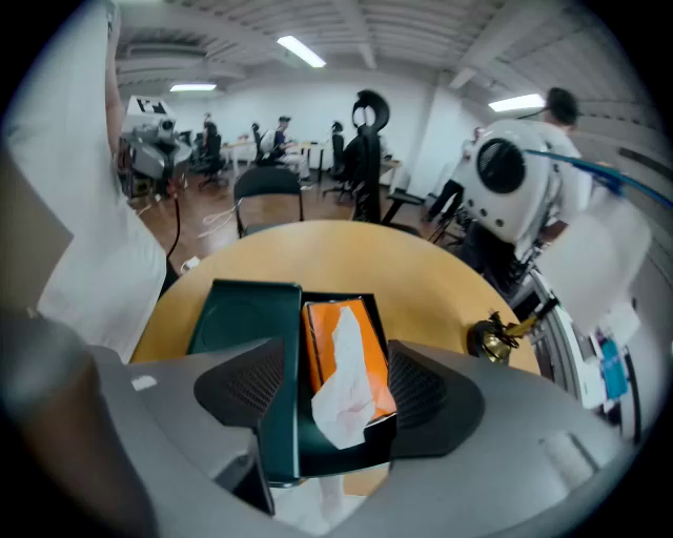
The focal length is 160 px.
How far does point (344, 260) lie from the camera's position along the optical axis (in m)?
0.400

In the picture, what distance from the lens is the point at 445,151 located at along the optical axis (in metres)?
2.488

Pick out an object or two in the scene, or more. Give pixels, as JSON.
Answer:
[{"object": "tissue box", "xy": [331, 456]}, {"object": "orange tissue pack", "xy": [375, 346]}]

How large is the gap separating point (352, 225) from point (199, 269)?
18.11 inches

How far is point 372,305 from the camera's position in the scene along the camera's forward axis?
0.306 m

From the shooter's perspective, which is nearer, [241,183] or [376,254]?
[376,254]

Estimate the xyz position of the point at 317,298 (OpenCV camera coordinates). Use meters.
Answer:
(-0.037, 0.063, 0.292)

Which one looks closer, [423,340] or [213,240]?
[423,340]

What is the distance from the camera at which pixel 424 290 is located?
360 millimetres

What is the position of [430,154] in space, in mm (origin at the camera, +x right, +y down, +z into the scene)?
(1934, -2289, 2610)

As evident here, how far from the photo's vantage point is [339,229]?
0.500 m

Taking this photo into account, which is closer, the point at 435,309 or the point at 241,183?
the point at 435,309

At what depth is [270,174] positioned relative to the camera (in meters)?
0.866

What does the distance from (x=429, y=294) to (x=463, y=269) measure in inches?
8.93

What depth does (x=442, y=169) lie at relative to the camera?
2.766 m

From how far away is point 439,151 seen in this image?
2.524m

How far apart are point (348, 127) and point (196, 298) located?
12.828 ft

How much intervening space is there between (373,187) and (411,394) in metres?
0.643
